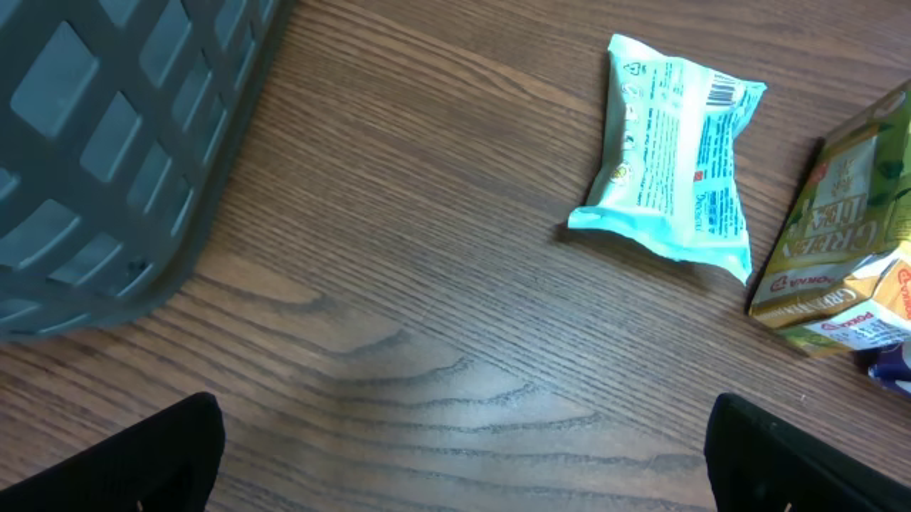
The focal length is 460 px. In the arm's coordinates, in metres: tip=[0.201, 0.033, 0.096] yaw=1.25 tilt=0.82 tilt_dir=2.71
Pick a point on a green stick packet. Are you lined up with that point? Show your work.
Green stick packet: pixel (841, 226)
Where the gripper would land if lowered straight down: (425, 425)
Error right in the image ≈ 0.183 m
Error up in the image ≈ 0.085 m
Image right, in the arm's axes = (cos(yaw), sin(yaw)) = (cos(1.25), sin(1.25)) = (0.315, 0.949)
Image up, in the arm's axes = (-sin(yaw), cos(yaw)) = (-0.949, 0.315)
Move = error right * image right + error up * image up = 0.183 * (0.315, 0.949) + 0.085 * (-0.949, 0.315) = (-0.023, 0.200) m
Target = tip + move = (0.201, 0.033) + (-0.023, 0.200) = (0.178, 0.233) m
Length of the move = sqrt((-0.023)^2 + 0.200^2) = 0.201 m
Lined up (within 0.02 m)? 0.201 >= 0.02, so no
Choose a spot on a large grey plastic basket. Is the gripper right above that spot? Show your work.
Large grey plastic basket: pixel (116, 128)
Where the gripper would land if lowered straight down: (425, 425)
Error right in the image ≈ -0.089 m
Error up in the image ≈ 0.073 m
Image right, in the arm's axes = (cos(yaw), sin(yaw)) = (cos(1.25), sin(1.25)) = (0.315, 0.949)
Image up, in the arm's axes = (-sin(yaw), cos(yaw)) = (-0.949, 0.315)
Move = error right * image right + error up * image up = -0.089 * (0.315, 0.949) + 0.073 * (-0.949, 0.315) = (-0.097, -0.061) m
Target = tip + move = (0.201, 0.033) + (-0.097, -0.061) = (0.104, -0.028) m
Length of the move = sqrt((-0.097)^2 + (-0.061)^2) = 0.115 m
Lined up (within 0.02 m)? 0.115 >= 0.02, so no
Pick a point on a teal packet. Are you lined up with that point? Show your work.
Teal packet: pixel (676, 150)
Where the gripper would land if lowered straight down: (425, 425)
Error right in the image ≈ 0.116 m
Error up in the image ≈ 0.126 m
Image right, in the arm's axes = (cos(yaw), sin(yaw)) = (cos(1.25), sin(1.25)) = (0.315, 0.949)
Image up, in the arm's axes = (-sin(yaw), cos(yaw)) = (-0.949, 0.315)
Move = error right * image right + error up * image up = 0.116 * (0.315, 0.949) + 0.126 * (-0.949, 0.315) = (-0.083, 0.150) m
Target = tip + move = (0.201, 0.033) + (-0.083, 0.150) = (0.118, 0.183) m
Length of the move = sqrt((-0.083)^2 + 0.150^2) = 0.171 m
Lined up (within 0.02 m)? 0.171 >= 0.02, so no
